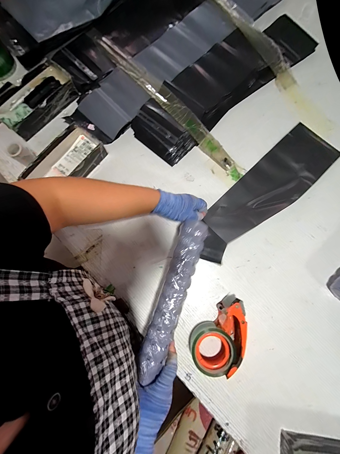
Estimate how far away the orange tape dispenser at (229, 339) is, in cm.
43.1
